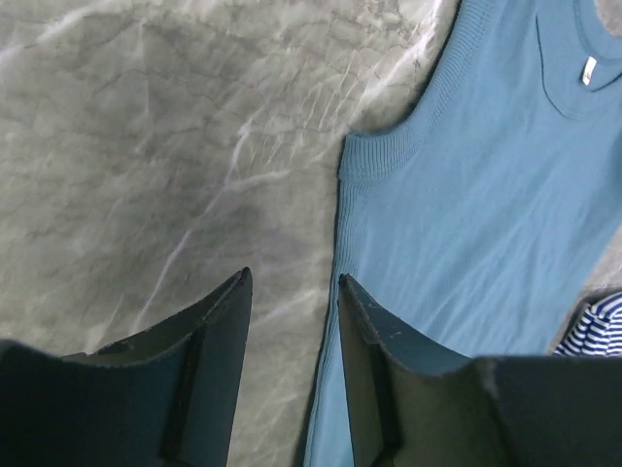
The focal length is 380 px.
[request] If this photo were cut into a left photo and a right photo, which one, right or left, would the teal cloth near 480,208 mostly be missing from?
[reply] Left.
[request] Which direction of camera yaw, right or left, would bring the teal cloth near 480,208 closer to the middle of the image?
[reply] Right.
